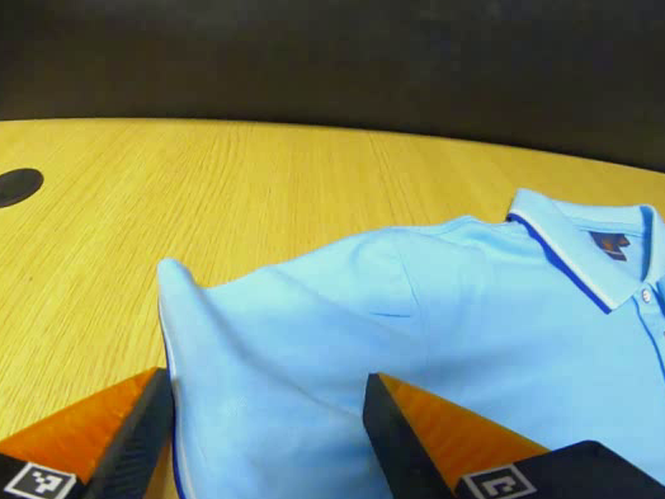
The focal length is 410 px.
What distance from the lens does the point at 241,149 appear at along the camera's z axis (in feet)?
0.912

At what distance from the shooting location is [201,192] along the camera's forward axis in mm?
231

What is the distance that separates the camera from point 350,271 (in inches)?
7.41

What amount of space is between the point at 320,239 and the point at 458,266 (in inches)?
2.90

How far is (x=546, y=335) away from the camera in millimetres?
177

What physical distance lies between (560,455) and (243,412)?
10.2 centimetres

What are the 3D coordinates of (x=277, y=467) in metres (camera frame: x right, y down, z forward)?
(-0.015, 0.082, 0.115)

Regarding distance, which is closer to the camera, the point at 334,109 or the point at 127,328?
the point at 127,328

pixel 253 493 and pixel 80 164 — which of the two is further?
pixel 80 164

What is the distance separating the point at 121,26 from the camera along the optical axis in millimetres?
235

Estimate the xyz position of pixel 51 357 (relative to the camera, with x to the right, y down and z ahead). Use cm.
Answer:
(-11.1, 5.3, 13.1)

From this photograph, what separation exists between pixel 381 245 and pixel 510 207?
11.8cm

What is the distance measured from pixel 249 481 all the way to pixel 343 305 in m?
0.093

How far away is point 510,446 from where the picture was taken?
0.096 m

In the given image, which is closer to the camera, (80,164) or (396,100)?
(80,164)

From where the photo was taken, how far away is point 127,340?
0.146 metres

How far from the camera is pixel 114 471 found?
7.8cm

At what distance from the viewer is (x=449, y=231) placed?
0.222 m

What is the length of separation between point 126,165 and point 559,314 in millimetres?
286

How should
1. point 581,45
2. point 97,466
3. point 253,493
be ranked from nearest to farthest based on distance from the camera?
point 97,466, point 253,493, point 581,45

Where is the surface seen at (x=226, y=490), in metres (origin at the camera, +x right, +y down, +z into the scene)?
(-0.030, 0.090, 0.106)

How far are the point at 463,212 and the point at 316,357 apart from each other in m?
0.151

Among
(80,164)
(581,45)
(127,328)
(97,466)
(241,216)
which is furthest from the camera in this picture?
(581,45)
